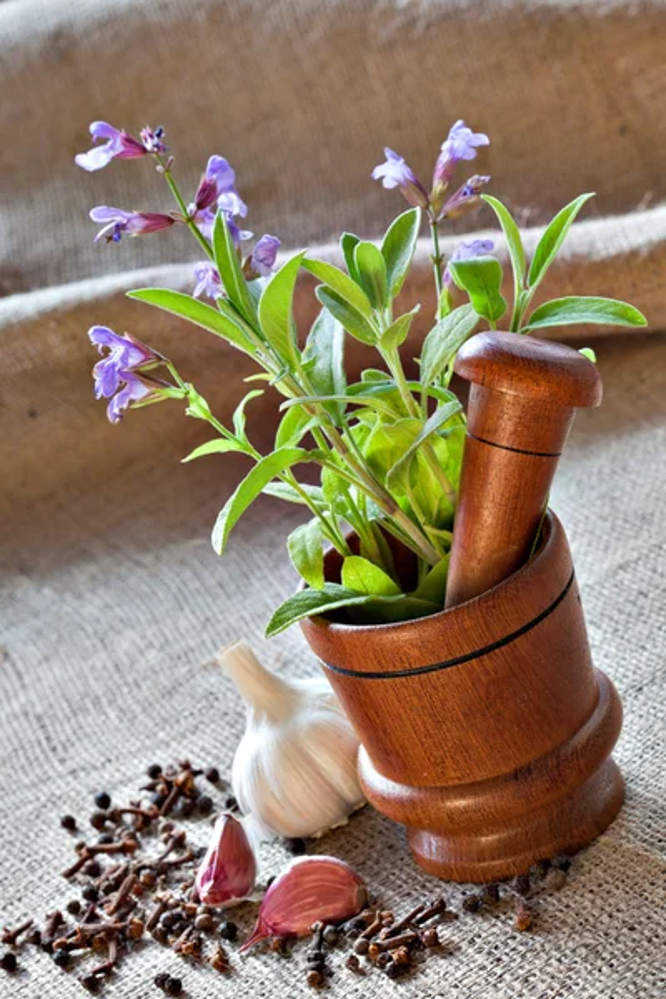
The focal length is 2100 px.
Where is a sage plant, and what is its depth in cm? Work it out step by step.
Location: (327, 412)
Endpoints: (162, 132), (442, 606)
Span in the image = sqrt((442 - 162)**2 + (606 - 132)**2) = 551 px
Actual span ~ 17.5 cm
Depth = focal length * actual span / span in the image = 2100 * 17.5 / 551 = 66.7 cm
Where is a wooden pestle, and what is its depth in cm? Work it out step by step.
Location: (510, 450)
Endpoints: (473, 596), (540, 340)
Span in the image = sqrt((540 - 473)**2 + (596 - 340)**2) = 265 px
Actual span ~ 8.1 cm
Depth = focal length * actual span / span in the image = 2100 * 8.1 / 265 = 64.2 cm
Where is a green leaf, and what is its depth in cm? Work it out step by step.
Location: (195, 313)
Endpoints: (129, 292), (253, 348)
Span in the image = sqrt((253 - 129)**2 + (348 - 292)**2) = 136 px
Actual span ~ 4.2 cm
Depth = focal length * actual span / span in the image = 2100 * 4.2 / 136 = 64.9 cm
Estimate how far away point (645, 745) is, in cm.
74.0
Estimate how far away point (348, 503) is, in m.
0.690
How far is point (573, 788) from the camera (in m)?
0.680
